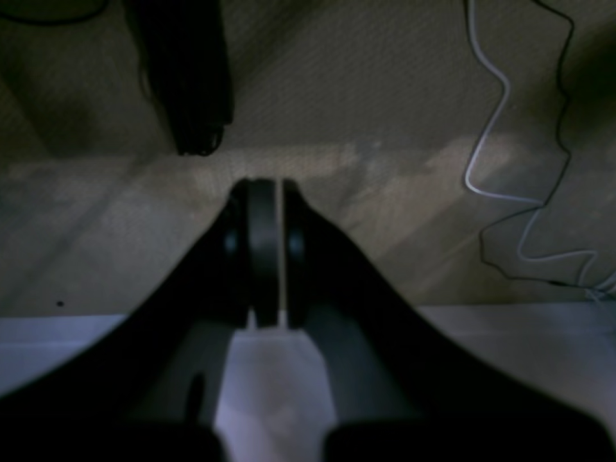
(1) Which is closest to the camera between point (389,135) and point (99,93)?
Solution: point (99,93)
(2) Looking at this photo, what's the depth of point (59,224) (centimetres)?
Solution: 78.3
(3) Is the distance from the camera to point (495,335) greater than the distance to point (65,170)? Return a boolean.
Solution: true
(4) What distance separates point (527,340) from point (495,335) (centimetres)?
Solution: 10.7
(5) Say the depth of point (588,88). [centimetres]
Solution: 69.4
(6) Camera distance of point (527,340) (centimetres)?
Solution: 127.2
